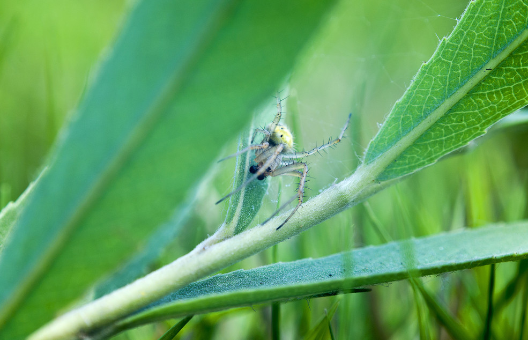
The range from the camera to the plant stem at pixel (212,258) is 0.044 meters.
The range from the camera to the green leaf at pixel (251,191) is 0.049 meters.
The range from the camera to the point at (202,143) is 0.035 meters.
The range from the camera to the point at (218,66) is 0.034 meters.
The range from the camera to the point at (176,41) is 0.034 meters.
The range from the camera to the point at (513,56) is 0.045 meters.
